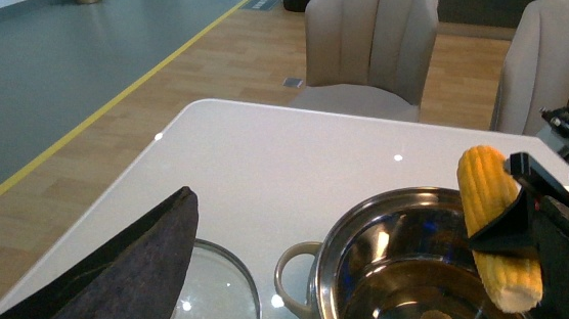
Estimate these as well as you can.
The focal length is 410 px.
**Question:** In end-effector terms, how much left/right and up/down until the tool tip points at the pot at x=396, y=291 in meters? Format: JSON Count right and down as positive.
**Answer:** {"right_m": 0.066, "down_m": 0.305}

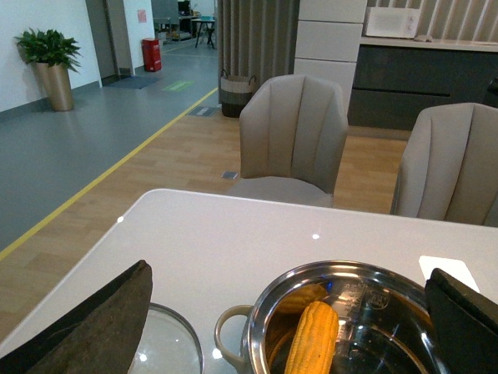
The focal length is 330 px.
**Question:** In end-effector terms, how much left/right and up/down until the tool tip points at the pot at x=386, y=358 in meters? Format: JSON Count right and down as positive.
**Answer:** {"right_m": 0.153, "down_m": 0.303}

